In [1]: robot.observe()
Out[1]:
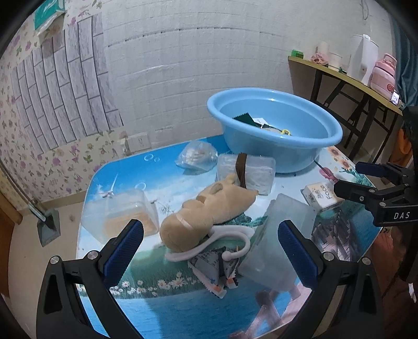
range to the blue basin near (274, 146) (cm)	20.5
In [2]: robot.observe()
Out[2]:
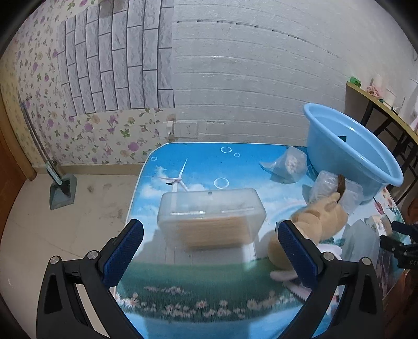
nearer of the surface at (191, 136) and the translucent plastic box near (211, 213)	translucent plastic box near (211, 213)
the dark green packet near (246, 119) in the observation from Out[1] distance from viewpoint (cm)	23.5
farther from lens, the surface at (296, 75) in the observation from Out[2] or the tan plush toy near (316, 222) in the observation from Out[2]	surface at (296, 75) in the observation from Out[2]
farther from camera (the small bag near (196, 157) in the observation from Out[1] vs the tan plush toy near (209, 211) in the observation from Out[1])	small bag
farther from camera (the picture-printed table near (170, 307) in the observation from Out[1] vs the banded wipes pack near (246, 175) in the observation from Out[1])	banded wipes pack
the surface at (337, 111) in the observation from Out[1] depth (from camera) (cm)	96.8
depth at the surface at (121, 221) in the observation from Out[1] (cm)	15.9
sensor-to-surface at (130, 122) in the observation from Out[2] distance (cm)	71.4
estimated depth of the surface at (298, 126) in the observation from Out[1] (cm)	33.0
